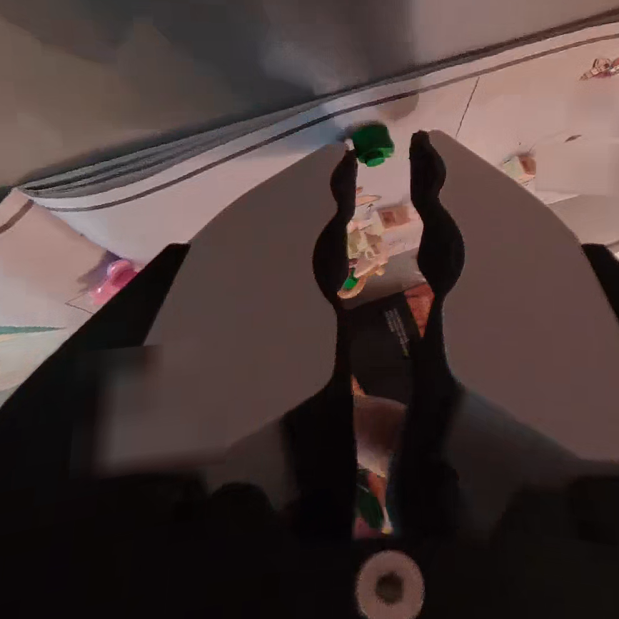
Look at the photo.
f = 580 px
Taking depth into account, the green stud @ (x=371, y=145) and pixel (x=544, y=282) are 6.5 centimetres apart.
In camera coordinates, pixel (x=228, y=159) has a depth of 13.1 centimetres.
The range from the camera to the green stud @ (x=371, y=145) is 13.4 centimetres.
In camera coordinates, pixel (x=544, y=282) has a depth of 8.3 centimetres.
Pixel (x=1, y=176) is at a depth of 11.3 centimetres.
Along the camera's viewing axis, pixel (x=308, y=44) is 9.6 centimetres out.
